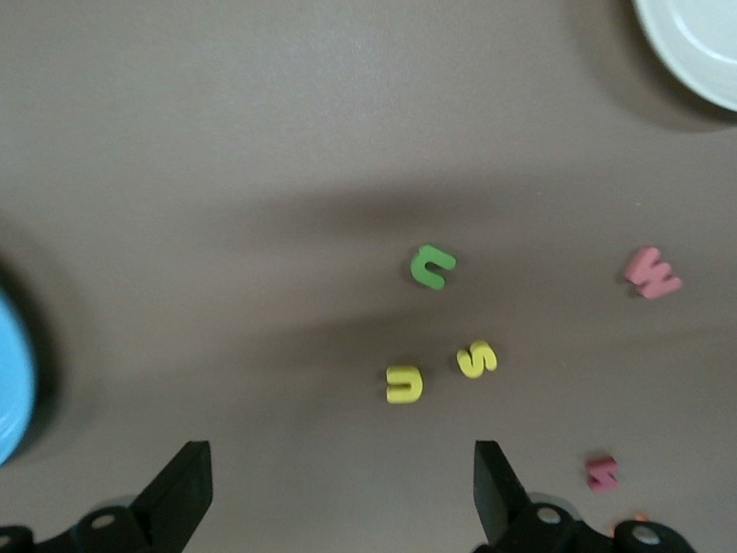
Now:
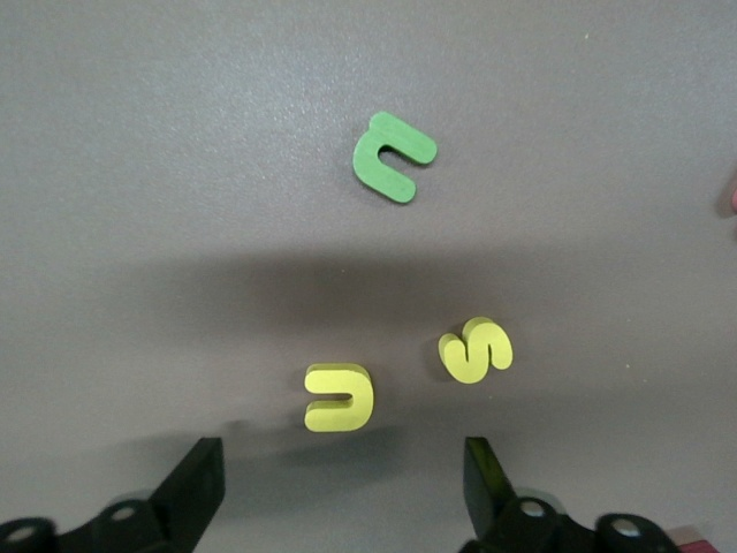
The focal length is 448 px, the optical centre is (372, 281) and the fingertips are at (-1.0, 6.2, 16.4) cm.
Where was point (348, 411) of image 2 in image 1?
[409, 393]
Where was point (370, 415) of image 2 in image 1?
[420, 394]
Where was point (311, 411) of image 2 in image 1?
[389, 393]
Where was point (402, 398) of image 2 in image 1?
[437, 384]
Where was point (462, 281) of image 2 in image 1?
[470, 321]
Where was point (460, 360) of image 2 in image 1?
[468, 365]
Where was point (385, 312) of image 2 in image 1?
[428, 340]
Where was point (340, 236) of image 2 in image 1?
[402, 302]
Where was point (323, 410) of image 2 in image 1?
[396, 392]
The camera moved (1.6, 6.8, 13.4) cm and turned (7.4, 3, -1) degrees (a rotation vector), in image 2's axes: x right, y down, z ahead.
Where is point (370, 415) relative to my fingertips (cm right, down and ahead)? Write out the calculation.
Match in image 1: (420, 394)
Lens distortion: small
Corrected for the turn = (420, 394) rotated by (-7.4, -3, 1) degrees = (395, 458)
Parallax in y = 458 - 415 = 43 px
Pixels from centre = 458 - 281 = 177 px
Depth = (focal length * move down - pixels from centre * move ahead) / parallax = (448 * 6.8 - 177 * 13.4) / 43 = (3046.4 - 2371.8) / 43 = 674.6 / 43 = 15.7 cm
Right of the camera = (x - centre x) * depth / focal length = (370 - 372) * 15.7 / 448 = -0.1 cm
Down from the camera = (y - centre y) * depth / focal length = (415 - 281) * 15.7 / 448 = 4.7 cm
From the fingertips = (right, down, depth) - fingertips = (-0.1, 4.7, 15.7) - (-1.0, 6.2, 16.4) = (0.9, -1.5, -0.7) cm
Would closing now pinch that exact spot? maybe
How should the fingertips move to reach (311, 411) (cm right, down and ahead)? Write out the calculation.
Match in image 1: (389, 393)
Lens distortion: small
Corrected for the turn = (389, 393) rotated by (-7.4, -3, 1) degrees = (363, 457)
Parallax in x = 363 - 311 = 52 px
Pixels from centre = 363 - 372 = -9 px
Depth = (focal length * move right - pixels from centre * move ahead) / parallax = (448 * 1.6 - (-9) * 13.4) / 52 = (716.8 - (-120.6)) / 52 = 837.4 / 52 = 16.1 cm
Right of the camera = (x - centre x) * depth / focal length = (311 - 372) * 16.1 / 448 = -2.2 cm
Down from the camera = (y - centre y) * depth / focal length = (411 - 281) * 16.1 / 448 = 4.7 cm
From the fingertips = (right, down, depth) - fingertips = (-2.2, 4.7, 16.1) - (-1.0, 6.2, 16.4) = (-1.2, -1.5, -0.3) cm
Would closing now pinch that exact spot? maybe
